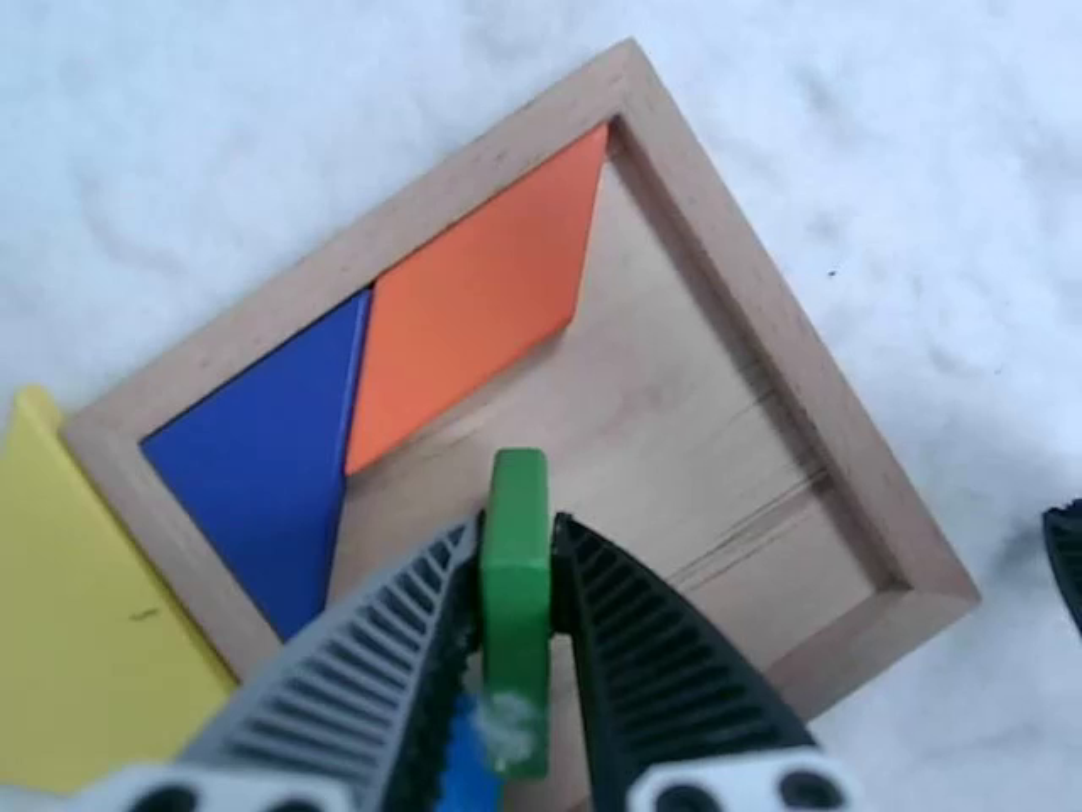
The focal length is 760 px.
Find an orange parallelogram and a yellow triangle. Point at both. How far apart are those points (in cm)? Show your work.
Orange parallelogram: at (482, 298), depth ≈ 13.7 cm
Yellow triangle: at (68, 625), depth ≈ 13.2 cm
Offset across the image ≈ 9.1 cm
Depth offset = 13.7 − 13.2 = 0.5 cm
Total distance = √(offset across the image² + depth offset²) = √(9.1² + 0.5²) = 9.1 cm
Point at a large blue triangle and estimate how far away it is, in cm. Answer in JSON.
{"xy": [262, 457], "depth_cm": 13.6}
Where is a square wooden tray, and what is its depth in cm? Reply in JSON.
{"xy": [795, 388], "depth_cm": 14.2}
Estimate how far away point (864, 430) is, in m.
0.143
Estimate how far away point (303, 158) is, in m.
0.142
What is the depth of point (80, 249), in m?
0.138
